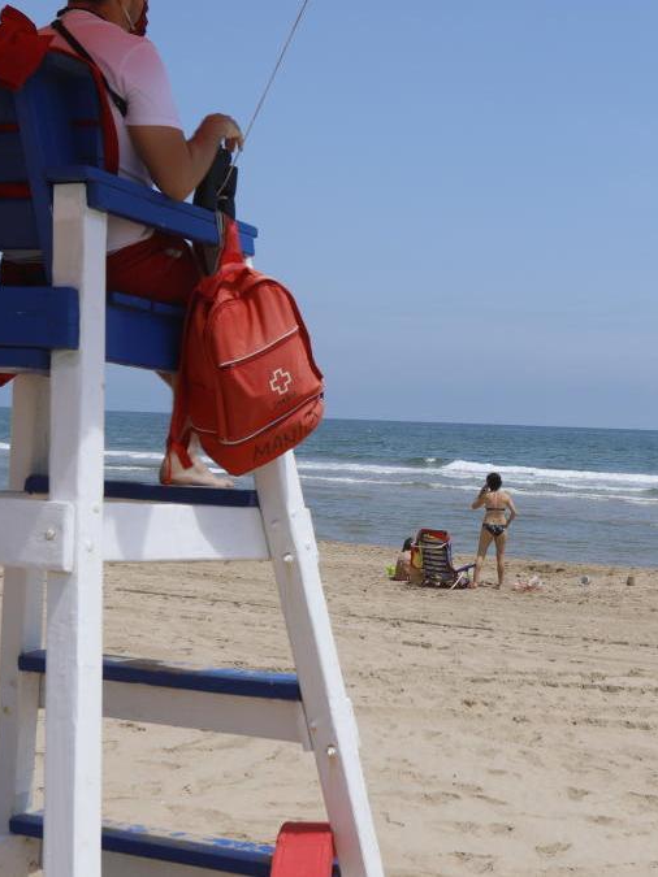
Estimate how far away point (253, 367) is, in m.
2.084
